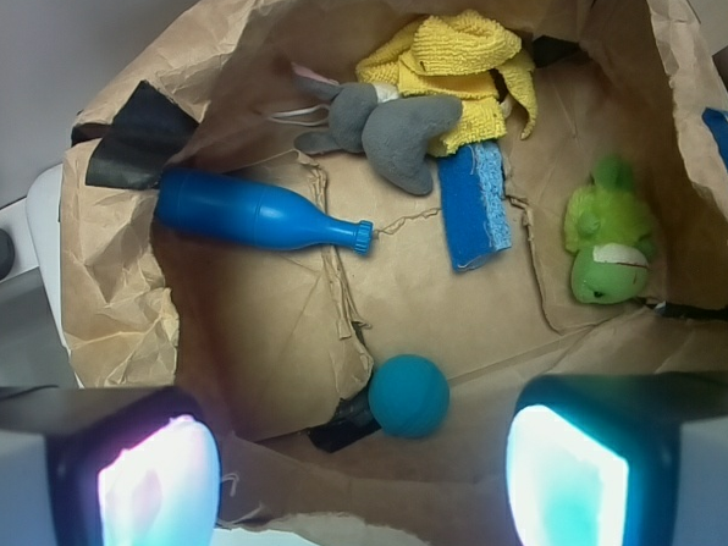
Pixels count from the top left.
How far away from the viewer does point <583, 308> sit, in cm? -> 22.4
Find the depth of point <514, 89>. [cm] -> 20.0
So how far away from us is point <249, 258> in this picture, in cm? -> 22.6
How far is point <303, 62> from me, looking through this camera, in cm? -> 20.0
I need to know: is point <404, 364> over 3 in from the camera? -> Yes
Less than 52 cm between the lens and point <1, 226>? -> Yes
